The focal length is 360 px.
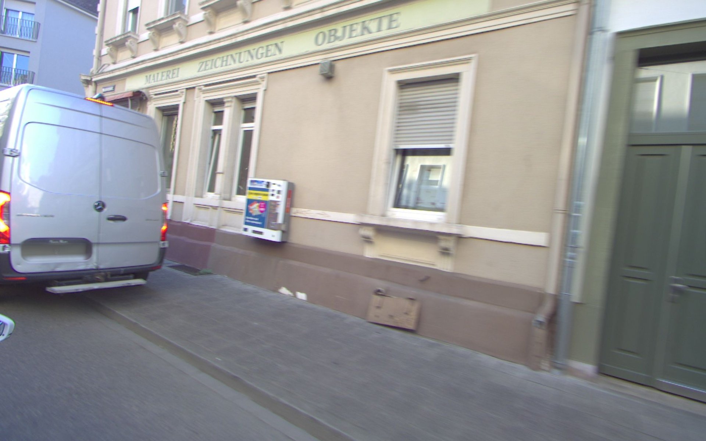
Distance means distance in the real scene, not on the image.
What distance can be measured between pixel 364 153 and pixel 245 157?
11.5 feet

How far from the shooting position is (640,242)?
3.83 meters

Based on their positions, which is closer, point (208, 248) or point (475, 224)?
point (475, 224)

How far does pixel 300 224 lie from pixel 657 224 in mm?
4805

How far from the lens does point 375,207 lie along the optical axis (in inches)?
216

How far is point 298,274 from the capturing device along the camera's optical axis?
6.05 meters

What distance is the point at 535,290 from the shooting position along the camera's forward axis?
13.7 ft

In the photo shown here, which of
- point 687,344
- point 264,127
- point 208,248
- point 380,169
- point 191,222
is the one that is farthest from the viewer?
point 191,222

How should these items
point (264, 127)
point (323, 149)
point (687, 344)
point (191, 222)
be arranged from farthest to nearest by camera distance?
point (191, 222) > point (264, 127) > point (323, 149) > point (687, 344)

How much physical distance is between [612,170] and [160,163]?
5784 mm

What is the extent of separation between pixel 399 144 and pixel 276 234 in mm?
2522

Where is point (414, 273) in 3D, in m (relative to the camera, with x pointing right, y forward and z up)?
(0.82, 5.00, -0.58)

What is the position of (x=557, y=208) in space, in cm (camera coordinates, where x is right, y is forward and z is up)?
(230, 411, 24)

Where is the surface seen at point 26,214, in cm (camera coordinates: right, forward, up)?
(-372, 411, 17)

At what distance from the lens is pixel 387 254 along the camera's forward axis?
17.7 feet

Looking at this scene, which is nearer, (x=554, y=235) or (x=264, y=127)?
(x=554, y=235)

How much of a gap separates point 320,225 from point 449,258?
2.25 metres

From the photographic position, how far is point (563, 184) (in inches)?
158

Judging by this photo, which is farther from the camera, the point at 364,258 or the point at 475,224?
the point at 364,258

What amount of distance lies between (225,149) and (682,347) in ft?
25.4

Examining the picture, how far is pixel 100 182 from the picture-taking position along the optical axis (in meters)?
4.64

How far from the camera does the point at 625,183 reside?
153 inches

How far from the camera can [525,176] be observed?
4313 mm
